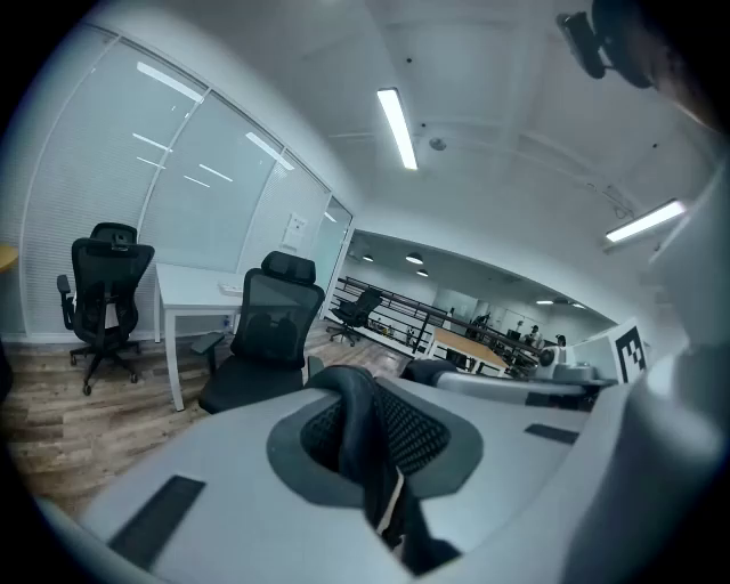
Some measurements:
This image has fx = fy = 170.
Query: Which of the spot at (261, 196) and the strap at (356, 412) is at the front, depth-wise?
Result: strap at (356, 412)
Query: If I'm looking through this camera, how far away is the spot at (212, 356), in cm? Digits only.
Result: 66.4
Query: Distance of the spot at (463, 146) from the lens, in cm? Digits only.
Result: 189.6
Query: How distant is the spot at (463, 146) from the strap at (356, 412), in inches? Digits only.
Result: 128.0
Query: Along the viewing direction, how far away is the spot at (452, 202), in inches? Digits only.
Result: 105.4
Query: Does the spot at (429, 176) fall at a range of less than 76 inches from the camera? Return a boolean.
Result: false
